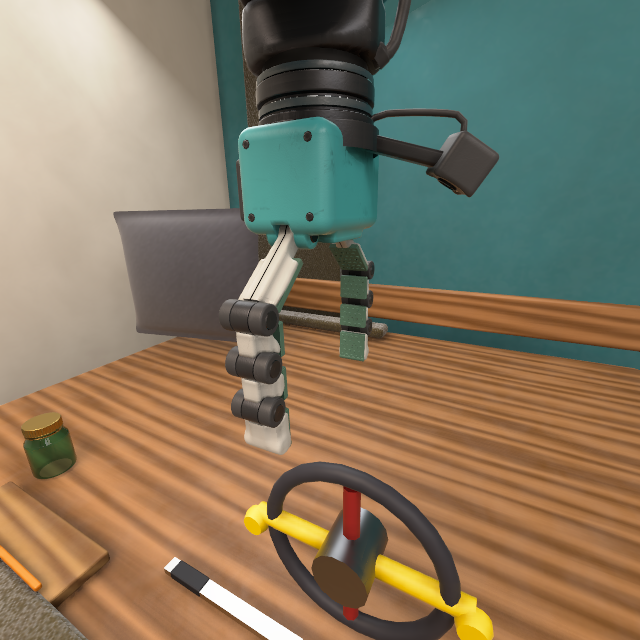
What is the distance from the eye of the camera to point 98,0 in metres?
1.25

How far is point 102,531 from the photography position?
0.50 meters

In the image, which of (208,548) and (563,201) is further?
(563,201)

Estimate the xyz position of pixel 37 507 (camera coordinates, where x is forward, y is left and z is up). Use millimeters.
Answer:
(522, 439, -291)

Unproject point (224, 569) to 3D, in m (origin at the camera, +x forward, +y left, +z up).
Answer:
(0.443, 0.126, -0.329)

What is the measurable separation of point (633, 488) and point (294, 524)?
59.6 cm

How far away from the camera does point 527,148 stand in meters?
1.25

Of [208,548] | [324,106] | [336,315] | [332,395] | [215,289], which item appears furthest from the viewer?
[336,315]

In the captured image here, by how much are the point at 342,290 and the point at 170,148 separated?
1.69 m

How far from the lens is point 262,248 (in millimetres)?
1821

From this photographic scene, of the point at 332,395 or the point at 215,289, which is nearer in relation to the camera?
the point at 332,395

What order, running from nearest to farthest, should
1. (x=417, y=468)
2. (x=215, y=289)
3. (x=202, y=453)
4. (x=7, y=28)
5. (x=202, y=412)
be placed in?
(x=417, y=468)
(x=202, y=453)
(x=202, y=412)
(x=215, y=289)
(x=7, y=28)

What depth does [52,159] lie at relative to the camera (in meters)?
1.18

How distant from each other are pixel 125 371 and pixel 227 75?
1.60 metres

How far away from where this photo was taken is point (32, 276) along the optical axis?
1.17m

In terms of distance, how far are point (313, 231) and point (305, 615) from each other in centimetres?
44.9

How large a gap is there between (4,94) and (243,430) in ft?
4.25

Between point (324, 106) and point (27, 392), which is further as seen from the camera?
point (27, 392)

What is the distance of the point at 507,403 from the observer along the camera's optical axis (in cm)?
80.6

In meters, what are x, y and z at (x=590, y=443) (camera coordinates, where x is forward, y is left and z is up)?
(0.664, -0.534, -0.244)

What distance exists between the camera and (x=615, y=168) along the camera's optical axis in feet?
3.79

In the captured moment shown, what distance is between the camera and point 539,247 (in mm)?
1321

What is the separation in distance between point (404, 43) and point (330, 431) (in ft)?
4.96
